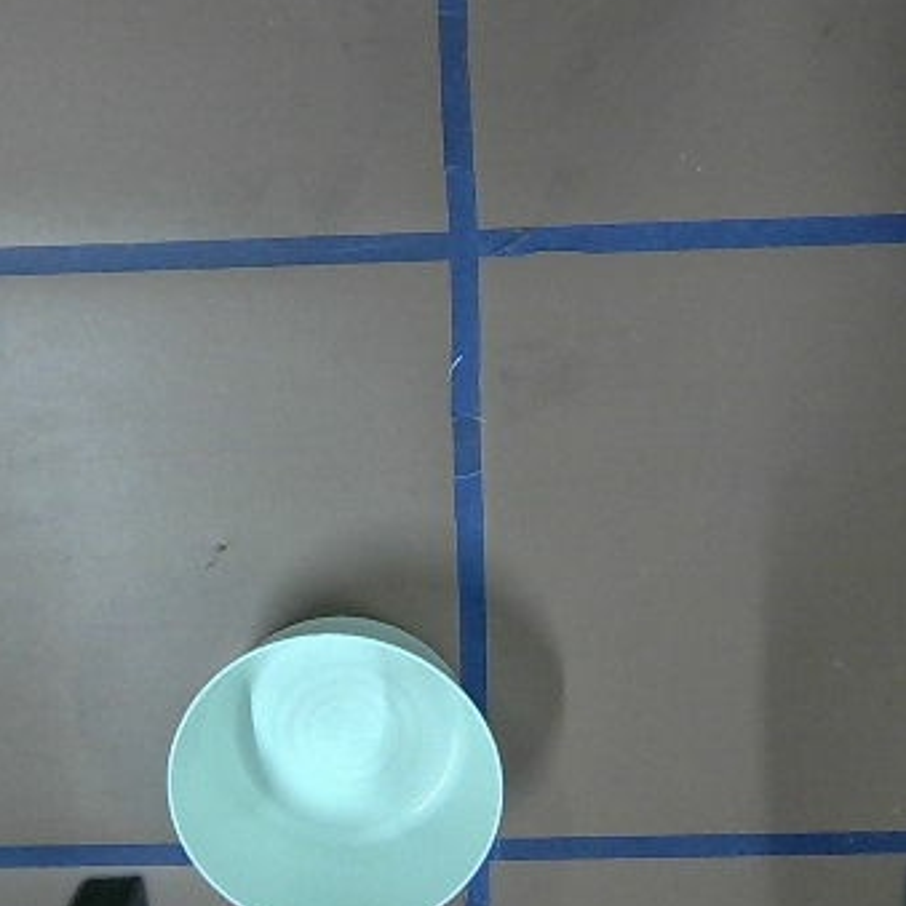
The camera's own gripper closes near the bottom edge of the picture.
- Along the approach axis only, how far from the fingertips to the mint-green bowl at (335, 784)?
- 310 millimeters
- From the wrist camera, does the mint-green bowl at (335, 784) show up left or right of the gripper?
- left
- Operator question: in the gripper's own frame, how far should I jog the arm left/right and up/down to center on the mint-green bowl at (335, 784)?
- left: 50 millimeters, down: 103 millimeters
